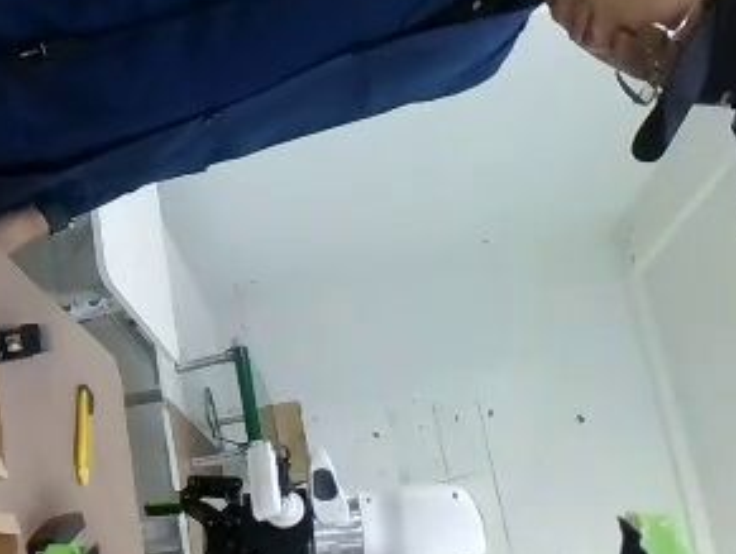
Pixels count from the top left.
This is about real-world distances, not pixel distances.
Operator: Tell me how far it is between the point at [1, 302] and the point at [547, 411]. Reply in plain English.
Robot: Somewhere around 2.86 m.
Operator: Which object has the greater depth, the point at [438, 335] or the point at [49, 61]? Reply in plain English.
Robot: The point at [438, 335] is further away.
Operator: Is it the point at [1, 302] or the point at [547, 411] that's closer to the camera? Reply in plain English.
Robot: Should be the point at [1, 302].
Operator: Depth of the point at [666, 347] from the viewer? Reply in plain English.
Robot: That's 3.61 m.
